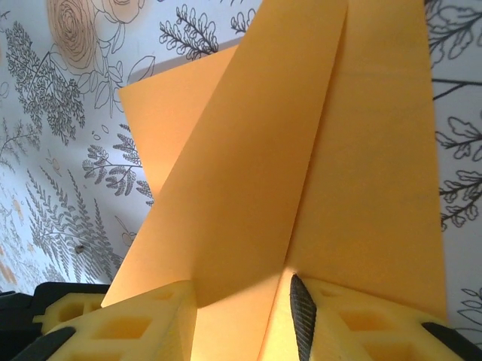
fingertip move to the paper at (218, 226) (L/R, U/D, F/B) (cm; positive means right and up and forward) = [-1, 2, 1]
